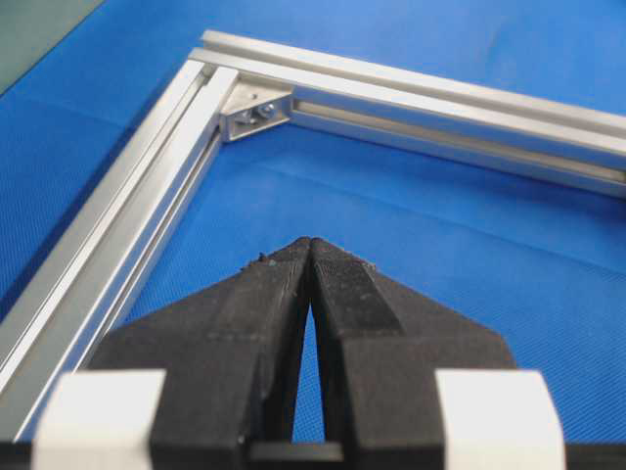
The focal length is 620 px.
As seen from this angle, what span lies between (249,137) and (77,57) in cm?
12.7

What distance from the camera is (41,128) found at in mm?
330

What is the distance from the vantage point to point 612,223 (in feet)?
0.977

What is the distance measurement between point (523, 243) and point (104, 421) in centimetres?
25.7

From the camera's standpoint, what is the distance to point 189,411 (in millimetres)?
63

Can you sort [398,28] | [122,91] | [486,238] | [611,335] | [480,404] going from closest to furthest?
1. [480,404]
2. [611,335]
3. [486,238]
4. [122,91]
5. [398,28]

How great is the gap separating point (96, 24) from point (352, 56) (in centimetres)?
16.3

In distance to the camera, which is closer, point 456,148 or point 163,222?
point 163,222

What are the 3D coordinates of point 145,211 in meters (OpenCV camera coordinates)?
(-0.067, -0.009, 0.267)

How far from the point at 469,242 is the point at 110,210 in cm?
16.2

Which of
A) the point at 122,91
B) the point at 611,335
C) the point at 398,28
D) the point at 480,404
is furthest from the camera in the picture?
the point at 398,28

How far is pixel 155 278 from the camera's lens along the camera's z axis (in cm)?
26.8

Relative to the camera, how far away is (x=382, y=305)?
0.089m

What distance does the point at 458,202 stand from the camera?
0.994 ft

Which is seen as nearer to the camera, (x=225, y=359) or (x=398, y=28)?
(x=225, y=359)

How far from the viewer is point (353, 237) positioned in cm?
28.6

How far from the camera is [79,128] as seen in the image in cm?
33.1

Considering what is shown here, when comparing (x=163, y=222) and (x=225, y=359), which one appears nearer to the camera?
(x=225, y=359)

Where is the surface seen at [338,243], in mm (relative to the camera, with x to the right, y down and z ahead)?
(17, 6, 283)

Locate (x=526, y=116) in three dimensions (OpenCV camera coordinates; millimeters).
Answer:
(111, -57, 307)

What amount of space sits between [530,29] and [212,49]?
8.31 inches

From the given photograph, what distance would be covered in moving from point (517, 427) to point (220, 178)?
260 mm

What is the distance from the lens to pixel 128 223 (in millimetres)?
263
